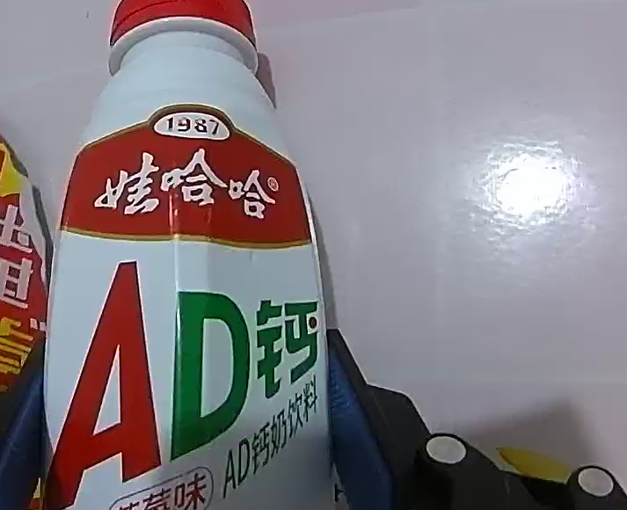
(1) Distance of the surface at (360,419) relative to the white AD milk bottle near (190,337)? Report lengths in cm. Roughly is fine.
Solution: Approximately 3 cm
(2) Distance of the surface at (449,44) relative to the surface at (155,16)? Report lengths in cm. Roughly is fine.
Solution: Approximately 8 cm
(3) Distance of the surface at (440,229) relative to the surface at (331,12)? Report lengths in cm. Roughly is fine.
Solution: Approximately 8 cm
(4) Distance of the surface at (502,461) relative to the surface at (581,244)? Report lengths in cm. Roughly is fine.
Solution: Approximately 6 cm
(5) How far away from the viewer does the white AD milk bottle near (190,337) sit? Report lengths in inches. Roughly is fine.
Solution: Approximately 3 in
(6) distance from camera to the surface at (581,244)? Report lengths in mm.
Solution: Approximately 130 mm
